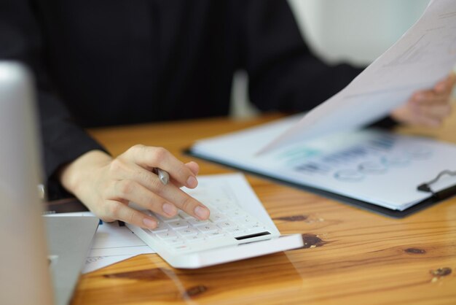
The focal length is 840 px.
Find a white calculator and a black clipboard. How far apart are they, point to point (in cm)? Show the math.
White calculator: at (221, 229), depth ≈ 76.6 cm
Black clipboard: at (343, 198), depth ≈ 90.0 cm
Offset in the image plane ≈ 13.2 cm
Depth offset = 90.0 - 76.6 = 13.4 cm
Straight-line distance = sqrt(offset in the image plane^2 + depth offset^2) = sqrt(13.2^2 + 13.4^2) = 18.8 cm
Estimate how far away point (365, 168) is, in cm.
97.9
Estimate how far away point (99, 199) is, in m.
0.809
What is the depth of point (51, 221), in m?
0.801
